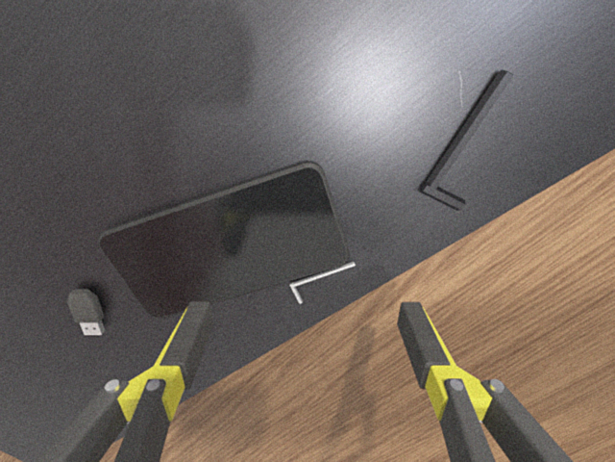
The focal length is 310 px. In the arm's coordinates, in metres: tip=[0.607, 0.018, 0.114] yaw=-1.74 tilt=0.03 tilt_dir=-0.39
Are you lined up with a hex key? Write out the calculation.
Hex key: at (316, 276)
Going straight down, the gripper lands at: (305, 274)
Offset right in the image ≈ 0.007 m
Offset up in the image ≈ -0.006 m
Image right, in the arm's axes = (cos(yaw), sin(yaw)) = (cos(-1.74), sin(-1.74)) = (-0.168, -0.986)
Image up, in the arm's axes = (-sin(yaw), cos(yaw)) = (0.986, -0.168)
Move = offset right × image right + offset up × image up = 0.007 × (-0.168, -0.986) + (-0.006) × (0.986, -0.168) = (-0.007, -0.006) m
Goal = tip + move = (0.607, 0.018) + (-0.007, -0.006) = (0.600, 0.012) m
Distance to move = √((-0.007)² + (-0.006)²) = 0.009 m
Lined up (within 0.02 m)? 0.009 < 0.02, so yes
